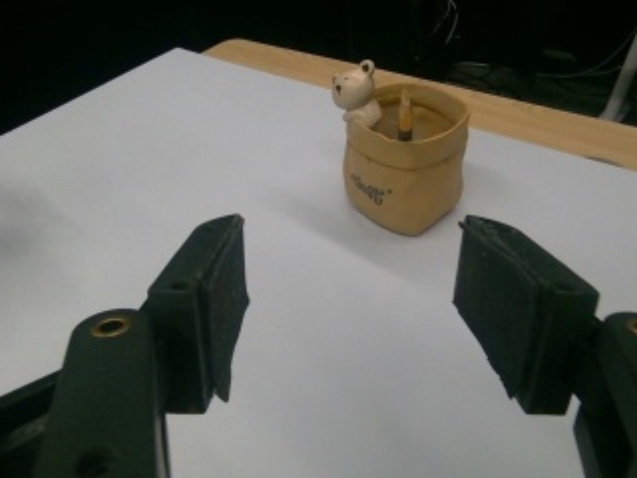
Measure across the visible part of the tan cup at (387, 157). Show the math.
Actual size ≈ 7.5 cm
Endpoints: (344, 153), (461, 164)
Size in the image = √((461 − 344)² + (164 − 153)²) = 118 px
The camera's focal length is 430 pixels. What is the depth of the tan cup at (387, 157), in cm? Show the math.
Depth = focal length × actual size / size in the image = 430 × 7.5 / 118 = 27.3 cm
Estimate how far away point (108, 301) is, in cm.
29.6
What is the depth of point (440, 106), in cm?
28.8
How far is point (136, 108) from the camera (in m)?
0.500
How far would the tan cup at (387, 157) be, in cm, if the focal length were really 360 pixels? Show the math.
Depth = focal length × actual size / size in the image = 360 × 7.5 / 118 = 22.9 cm
